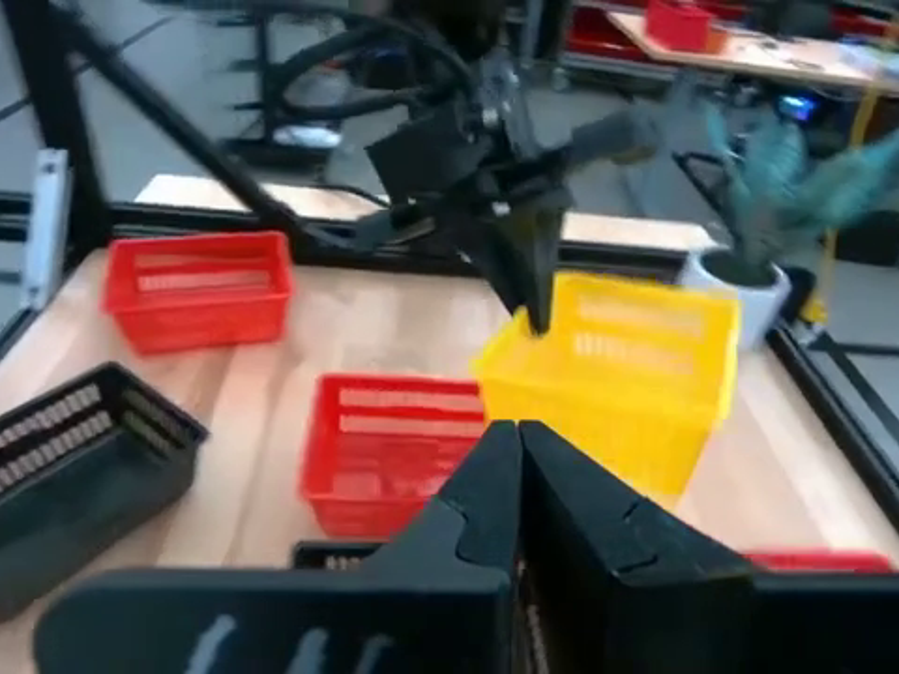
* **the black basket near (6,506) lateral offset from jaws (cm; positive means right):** -30.2
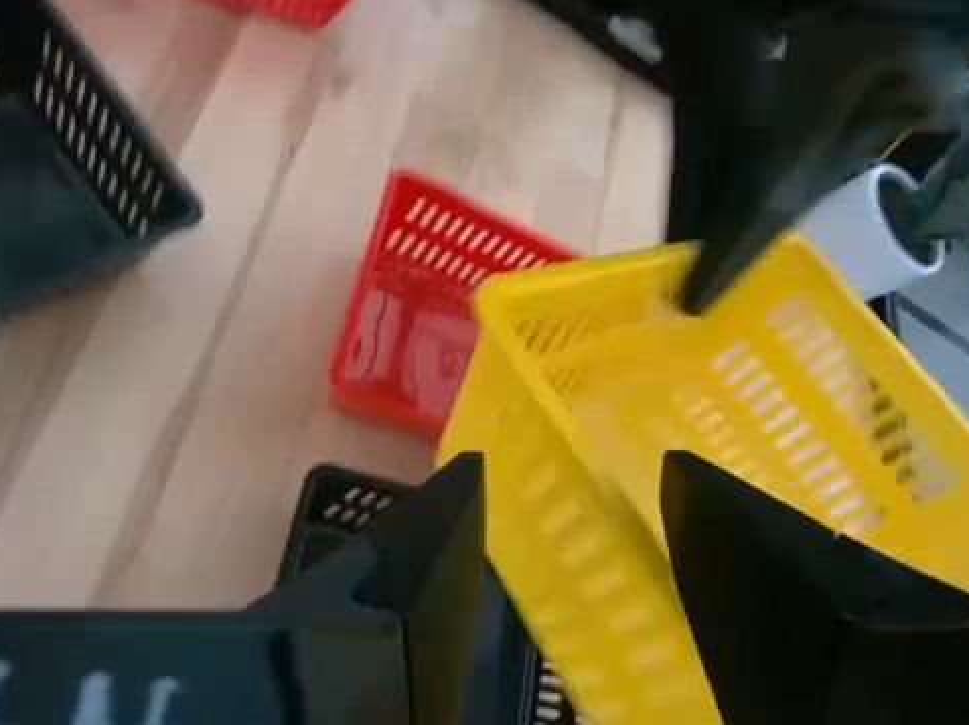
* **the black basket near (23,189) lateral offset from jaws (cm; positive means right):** -20.7
